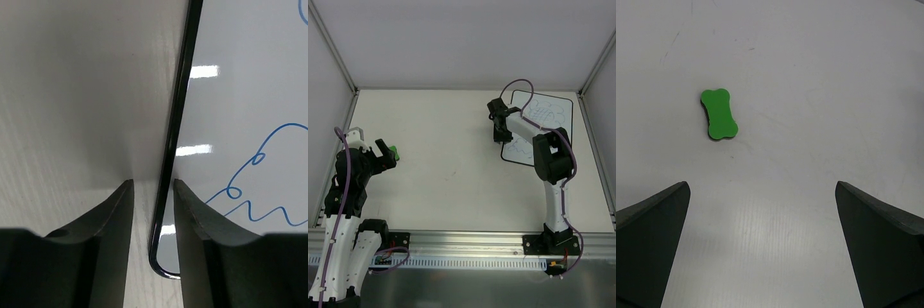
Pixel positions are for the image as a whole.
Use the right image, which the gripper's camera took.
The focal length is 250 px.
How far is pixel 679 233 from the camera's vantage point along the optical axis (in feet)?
0.439

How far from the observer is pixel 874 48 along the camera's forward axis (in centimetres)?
49.4

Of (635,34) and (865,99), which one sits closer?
(635,34)

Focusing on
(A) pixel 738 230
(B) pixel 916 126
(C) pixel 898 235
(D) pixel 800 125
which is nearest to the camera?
(C) pixel 898 235

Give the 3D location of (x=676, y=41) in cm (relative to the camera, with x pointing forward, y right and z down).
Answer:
(37.4, -14.0, -16.8)

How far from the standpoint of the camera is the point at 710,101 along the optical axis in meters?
0.354

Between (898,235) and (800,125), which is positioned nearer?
(898,235)

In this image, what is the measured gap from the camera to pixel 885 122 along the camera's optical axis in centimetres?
45.6

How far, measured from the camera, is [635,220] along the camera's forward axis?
88mm

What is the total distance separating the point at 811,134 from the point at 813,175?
0.066 meters

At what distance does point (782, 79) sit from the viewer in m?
0.413

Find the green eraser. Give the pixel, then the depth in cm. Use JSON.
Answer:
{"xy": [719, 115], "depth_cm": 35.4}

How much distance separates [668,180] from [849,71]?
35.9 centimetres

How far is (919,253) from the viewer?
70 mm

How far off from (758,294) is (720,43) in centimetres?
36.9

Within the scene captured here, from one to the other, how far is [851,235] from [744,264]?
0.241 meters

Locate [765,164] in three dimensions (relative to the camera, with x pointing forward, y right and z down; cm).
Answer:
(36.9, -0.6, 1.5)

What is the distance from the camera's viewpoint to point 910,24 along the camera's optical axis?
545 mm
